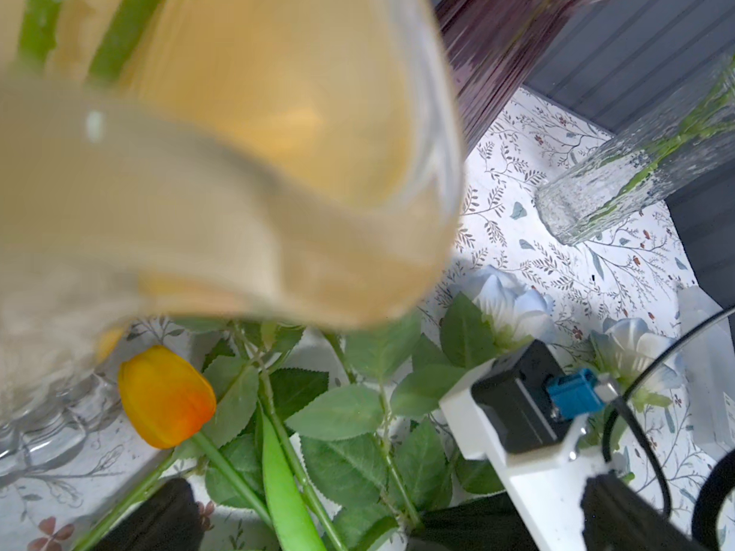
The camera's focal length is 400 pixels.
The distance from the fingertips to the orange tulip near x=169, y=396 is 13 centimetres.
